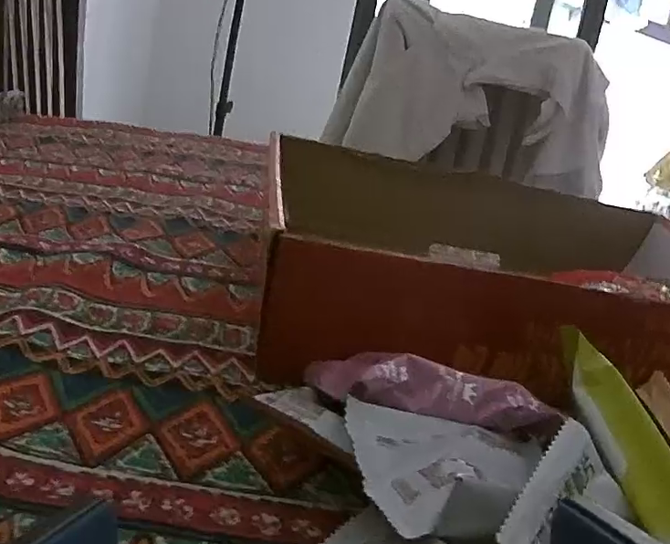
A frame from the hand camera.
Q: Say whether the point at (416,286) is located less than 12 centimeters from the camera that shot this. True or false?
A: false
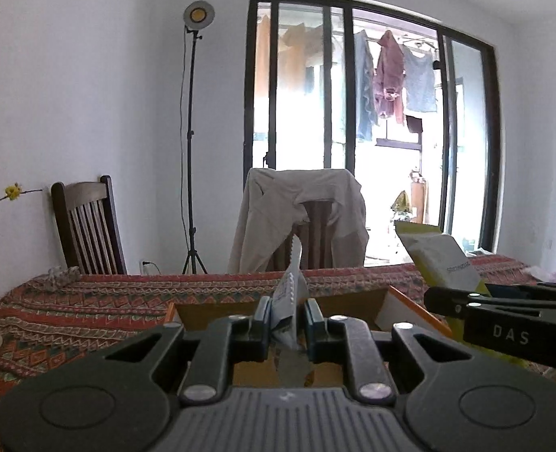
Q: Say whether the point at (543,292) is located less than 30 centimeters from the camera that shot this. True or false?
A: true
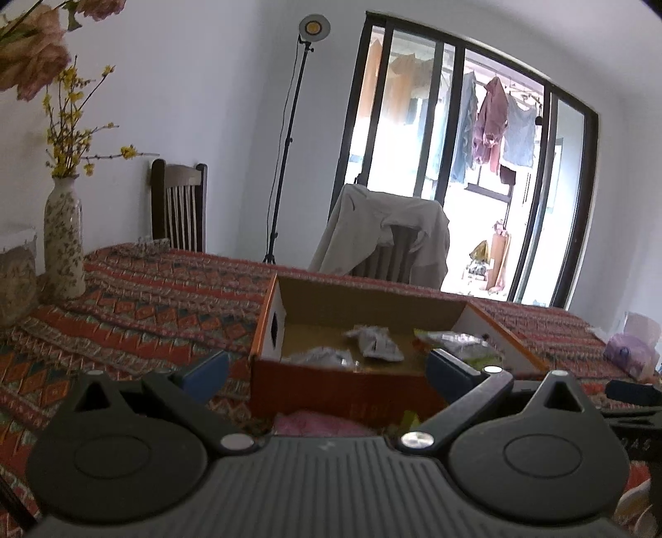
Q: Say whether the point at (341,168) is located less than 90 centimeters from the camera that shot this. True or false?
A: false
